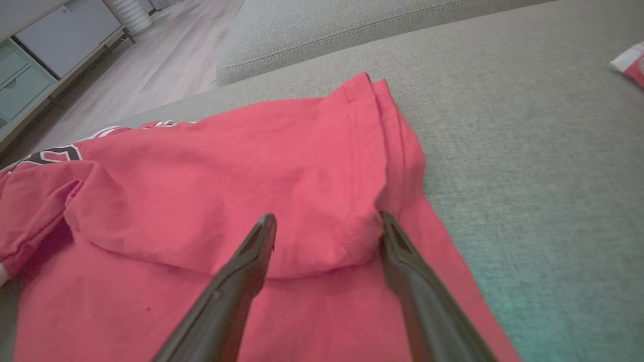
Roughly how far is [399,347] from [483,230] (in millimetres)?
58

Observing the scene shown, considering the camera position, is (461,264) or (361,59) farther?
(361,59)

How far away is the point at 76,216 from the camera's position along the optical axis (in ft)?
0.433

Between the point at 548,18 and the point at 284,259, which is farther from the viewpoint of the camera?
the point at 548,18

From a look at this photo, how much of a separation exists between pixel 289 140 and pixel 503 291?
125mm

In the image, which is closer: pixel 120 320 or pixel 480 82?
pixel 120 320

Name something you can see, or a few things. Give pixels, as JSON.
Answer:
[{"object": "low cabinet", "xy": [50, 46]}]

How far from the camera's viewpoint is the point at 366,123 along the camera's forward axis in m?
0.129

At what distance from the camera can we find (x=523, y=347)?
7.7 centimetres

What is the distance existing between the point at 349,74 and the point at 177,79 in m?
1.558

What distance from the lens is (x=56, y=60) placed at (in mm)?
1591

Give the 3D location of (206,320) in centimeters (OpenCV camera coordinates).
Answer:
(-2.9, 3.0, 6.2)

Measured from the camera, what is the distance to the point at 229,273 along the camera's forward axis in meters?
0.076

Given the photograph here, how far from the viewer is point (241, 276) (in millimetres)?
76

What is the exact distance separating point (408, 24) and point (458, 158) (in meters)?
0.318

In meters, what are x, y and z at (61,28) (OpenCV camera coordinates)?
(-1.870, -1.234, 1.633)

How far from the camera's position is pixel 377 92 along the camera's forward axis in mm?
144

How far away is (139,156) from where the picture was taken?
16.2 cm
